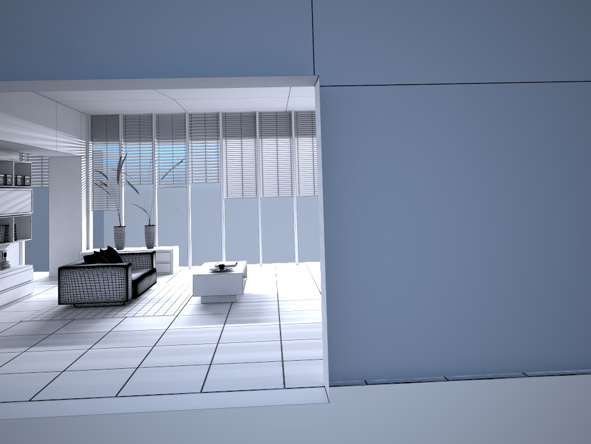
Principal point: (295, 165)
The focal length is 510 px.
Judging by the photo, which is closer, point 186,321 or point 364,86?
point 364,86

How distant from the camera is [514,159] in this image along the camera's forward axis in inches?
156

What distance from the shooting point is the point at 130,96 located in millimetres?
8320

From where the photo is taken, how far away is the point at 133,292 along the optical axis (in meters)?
6.76

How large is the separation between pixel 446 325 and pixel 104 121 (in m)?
8.16

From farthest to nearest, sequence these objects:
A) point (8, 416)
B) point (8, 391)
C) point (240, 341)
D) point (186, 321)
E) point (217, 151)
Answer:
point (217, 151)
point (186, 321)
point (240, 341)
point (8, 391)
point (8, 416)

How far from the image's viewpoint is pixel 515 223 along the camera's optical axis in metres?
3.92

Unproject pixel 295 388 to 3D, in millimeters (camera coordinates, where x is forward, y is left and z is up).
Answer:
(3684, 2, -1616)

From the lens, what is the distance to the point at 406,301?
385 cm

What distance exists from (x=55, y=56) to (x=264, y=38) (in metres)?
1.57

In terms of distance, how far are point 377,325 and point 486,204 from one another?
1242 millimetres

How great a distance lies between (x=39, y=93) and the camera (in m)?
7.85

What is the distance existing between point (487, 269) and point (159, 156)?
7.50 meters

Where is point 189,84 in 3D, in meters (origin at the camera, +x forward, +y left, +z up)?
(3.72, 0.77, 0.59)

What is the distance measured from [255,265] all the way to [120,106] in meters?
3.98

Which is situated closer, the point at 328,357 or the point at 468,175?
the point at 328,357

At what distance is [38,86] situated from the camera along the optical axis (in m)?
3.63

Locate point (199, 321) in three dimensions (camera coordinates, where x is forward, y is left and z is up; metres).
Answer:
(5.74, 1.08, -1.76)

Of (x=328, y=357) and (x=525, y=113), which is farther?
(x=525, y=113)

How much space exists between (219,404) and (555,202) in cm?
290

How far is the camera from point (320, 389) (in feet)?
12.0

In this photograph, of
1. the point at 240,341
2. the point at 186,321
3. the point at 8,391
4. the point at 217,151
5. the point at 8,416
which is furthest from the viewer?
the point at 217,151

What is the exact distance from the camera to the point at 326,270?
3.83m
